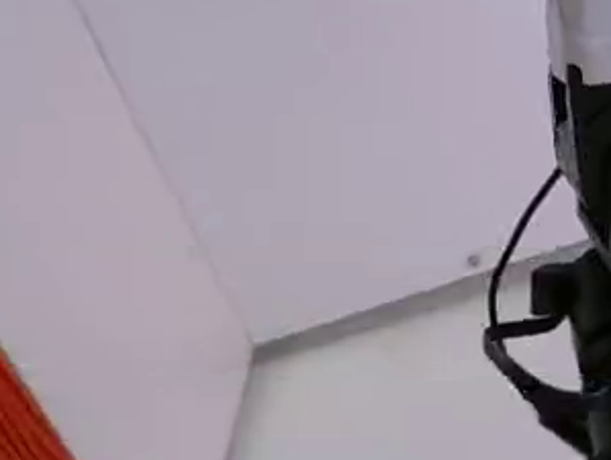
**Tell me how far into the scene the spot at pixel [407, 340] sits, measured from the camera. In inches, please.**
About 37.8 in.

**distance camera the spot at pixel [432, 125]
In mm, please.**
About 889 mm.

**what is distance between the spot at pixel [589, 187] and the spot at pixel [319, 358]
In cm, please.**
About 72.1 cm.

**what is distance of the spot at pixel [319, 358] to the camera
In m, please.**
About 0.993 m.

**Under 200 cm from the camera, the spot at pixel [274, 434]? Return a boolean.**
True

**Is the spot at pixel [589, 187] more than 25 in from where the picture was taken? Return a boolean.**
False

